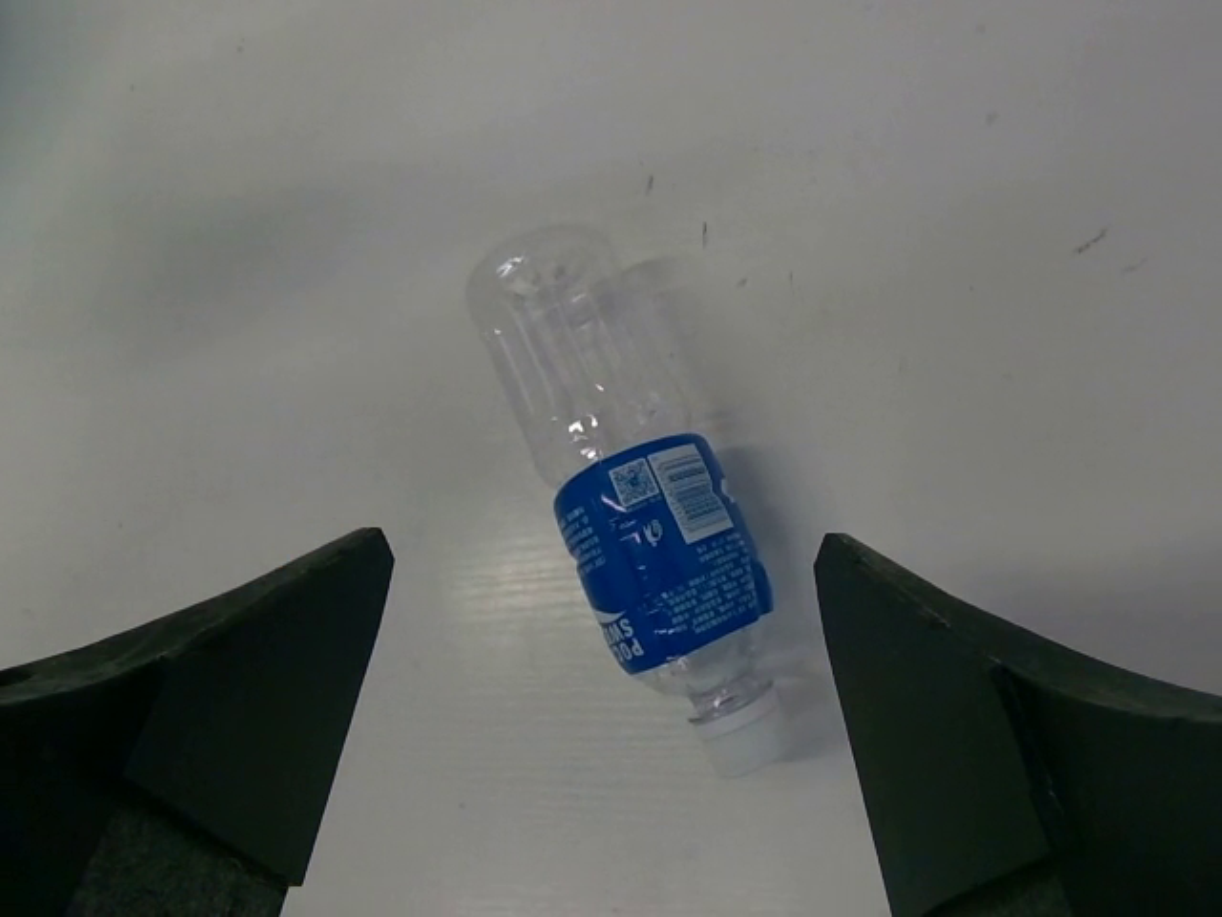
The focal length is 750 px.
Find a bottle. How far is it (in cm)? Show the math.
Location: (655, 533)
Opposite edges: (562, 532), (720, 468)
Span in pixels = sqrt((720 - 562)^2 + (532 - 468)^2) = 170 px
Actual span ≈ 6.0 cm
Depth = focal length * actual span / span in pixels = 750 * 6.0 / 170 = 26.5 cm
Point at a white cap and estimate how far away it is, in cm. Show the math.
Location: (745, 740)
Opposite edges: (707, 752), (784, 719)
Span in pixels = sqrt((784 - 707)^2 + (752 - 719)^2) = 84 px
Actual span ≈ 2.8 cm
Depth = focal length * actual span / span in pixels = 750 * 2.8 / 84 = 25.0 cm
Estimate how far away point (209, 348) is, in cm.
40.0
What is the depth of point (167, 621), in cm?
9.8
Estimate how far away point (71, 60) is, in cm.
47.1
